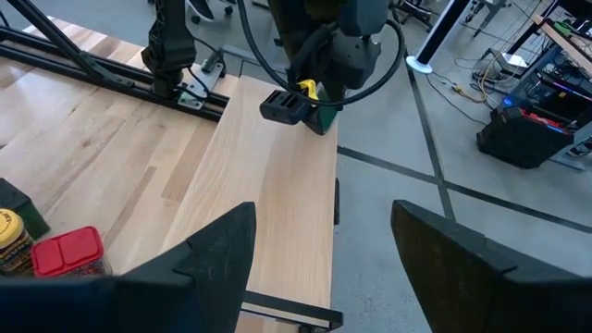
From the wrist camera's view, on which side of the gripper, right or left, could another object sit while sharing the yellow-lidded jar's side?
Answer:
left
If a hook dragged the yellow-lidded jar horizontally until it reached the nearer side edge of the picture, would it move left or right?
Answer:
left
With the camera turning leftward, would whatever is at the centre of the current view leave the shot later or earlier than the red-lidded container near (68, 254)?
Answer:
earlier
